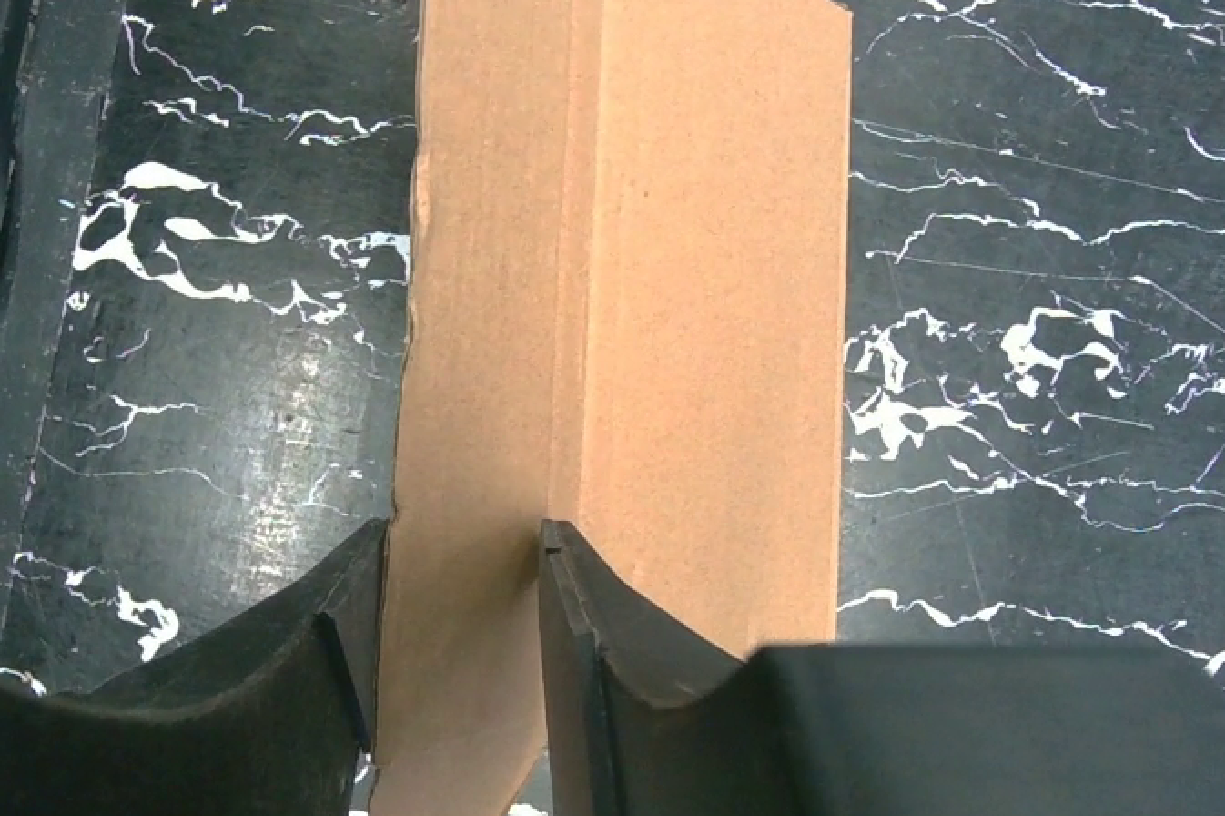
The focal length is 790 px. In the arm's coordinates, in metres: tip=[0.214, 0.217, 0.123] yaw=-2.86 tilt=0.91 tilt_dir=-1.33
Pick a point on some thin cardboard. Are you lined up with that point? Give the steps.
Thin cardboard: pixel (623, 388)
Going straight down, the gripper lands at: (462, 536)
Gap right in the image ≈ 0.038 m
Gap up in the image ≈ 0.032 m
Image right, in the arm's axes = (cos(yaw), sin(yaw)) = (cos(-2.86), sin(-2.86)) = (-0.961, -0.278)
Image up, in the arm's axes = (-sin(yaw), cos(yaw)) = (0.278, -0.961)
Move = gap right * image right + gap up * image up = 0.038 * (-0.961, -0.278) + 0.032 * (0.278, -0.961) = (-0.028, -0.041) m
Target = tip + move = (0.214, 0.217) + (-0.028, -0.041) = (0.186, 0.176) m
Length of the move = sqrt((-0.028)^2 + (-0.041)^2) = 0.050 m
Lined up (within 0.02 m)? 0.050 >= 0.02, so no
